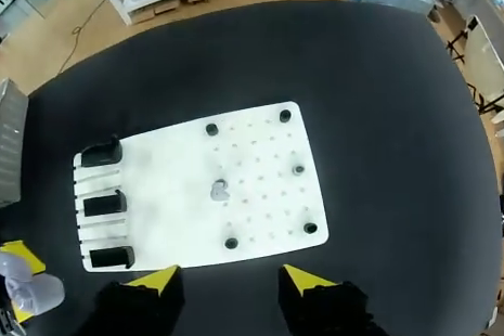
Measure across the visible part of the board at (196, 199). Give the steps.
Real size ≈ 15.9 cm
Opposite edges: (181, 123), (209, 265)
Size in the image = √((209 - 181)² + (265 - 123)²) = 145 px
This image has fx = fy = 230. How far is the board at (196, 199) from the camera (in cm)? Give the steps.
Depth = focal length × real size / size in the image = 230 × 15.9 / 145 = 25.2 cm
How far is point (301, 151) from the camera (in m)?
0.24
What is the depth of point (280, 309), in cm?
22.2
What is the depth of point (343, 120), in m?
0.24
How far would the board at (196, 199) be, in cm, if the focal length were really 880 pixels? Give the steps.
Depth = focal length × real size / size in the image = 880 × 15.9 / 145 = 96.5 cm
